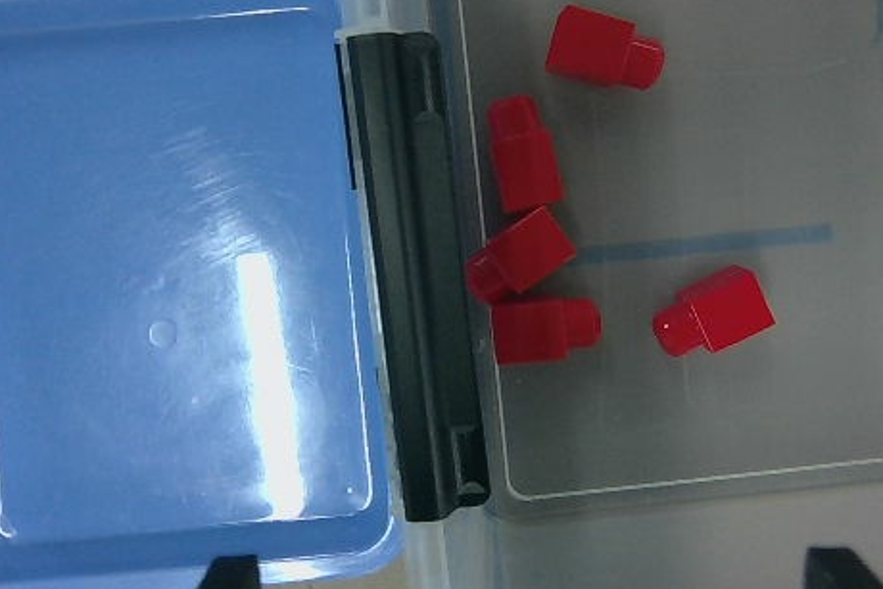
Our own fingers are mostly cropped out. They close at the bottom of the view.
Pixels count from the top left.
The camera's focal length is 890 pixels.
The red block at (718,309): how far in front of the fingers, along the direction the hand points, in inches? 12.1
How far left or right should I steer the arm to line up with the red block at (718,309), in inches? right 4.8
